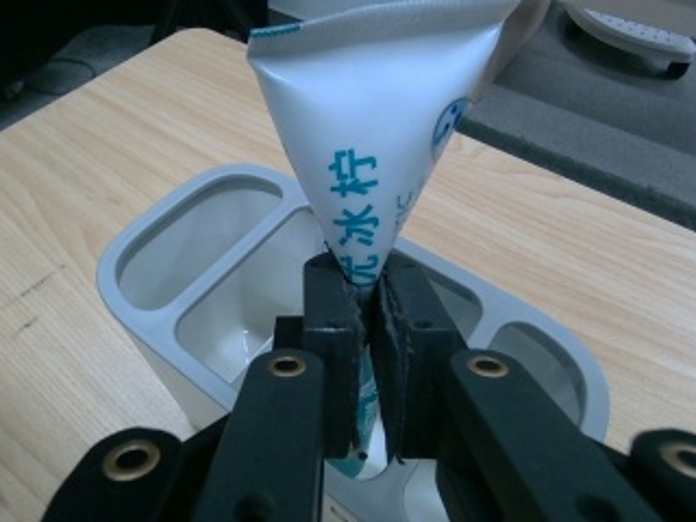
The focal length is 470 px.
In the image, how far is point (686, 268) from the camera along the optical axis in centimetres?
30.7

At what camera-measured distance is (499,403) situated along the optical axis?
0.064 metres

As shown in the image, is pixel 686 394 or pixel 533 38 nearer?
pixel 686 394

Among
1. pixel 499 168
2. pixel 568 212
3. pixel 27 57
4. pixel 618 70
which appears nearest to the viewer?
pixel 568 212

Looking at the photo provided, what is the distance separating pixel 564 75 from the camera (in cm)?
152.1

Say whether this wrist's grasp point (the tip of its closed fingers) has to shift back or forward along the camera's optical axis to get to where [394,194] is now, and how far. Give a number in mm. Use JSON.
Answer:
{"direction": "back", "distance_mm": 29}

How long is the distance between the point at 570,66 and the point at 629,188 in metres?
0.546

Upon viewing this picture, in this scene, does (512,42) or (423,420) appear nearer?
(423,420)

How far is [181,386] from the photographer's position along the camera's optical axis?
0.145m

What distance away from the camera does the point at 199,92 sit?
38.9cm

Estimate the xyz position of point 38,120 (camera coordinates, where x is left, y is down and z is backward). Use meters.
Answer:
(0.247, -0.112, -0.358)

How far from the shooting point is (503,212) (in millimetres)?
327

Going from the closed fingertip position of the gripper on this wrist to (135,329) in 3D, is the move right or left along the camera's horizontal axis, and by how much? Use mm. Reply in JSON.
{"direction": "left", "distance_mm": 63}

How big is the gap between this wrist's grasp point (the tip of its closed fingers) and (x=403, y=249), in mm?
46

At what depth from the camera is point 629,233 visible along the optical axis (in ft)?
1.058

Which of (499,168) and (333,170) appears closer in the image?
(333,170)

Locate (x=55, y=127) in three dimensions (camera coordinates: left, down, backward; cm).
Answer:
(22.9, -10.5, -35.4)

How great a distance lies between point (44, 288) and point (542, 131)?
53.36 inches

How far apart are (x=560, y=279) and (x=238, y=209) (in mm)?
207

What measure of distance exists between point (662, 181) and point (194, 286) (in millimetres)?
1413

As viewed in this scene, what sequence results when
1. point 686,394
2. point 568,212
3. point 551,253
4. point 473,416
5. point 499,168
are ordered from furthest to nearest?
1. point 499,168
2. point 568,212
3. point 551,253
4. point 686,394
5. point 473,416

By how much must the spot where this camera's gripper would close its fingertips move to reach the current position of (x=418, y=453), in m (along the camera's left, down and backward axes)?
(-0.011, 0.027, 0.031)

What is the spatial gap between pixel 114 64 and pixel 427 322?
5.383 feet

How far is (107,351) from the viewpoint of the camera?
0.245 m

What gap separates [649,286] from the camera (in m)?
0.297

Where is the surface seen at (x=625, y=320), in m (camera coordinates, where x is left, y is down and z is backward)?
(-0.158, 0.034, -0.281)

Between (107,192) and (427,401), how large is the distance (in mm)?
304
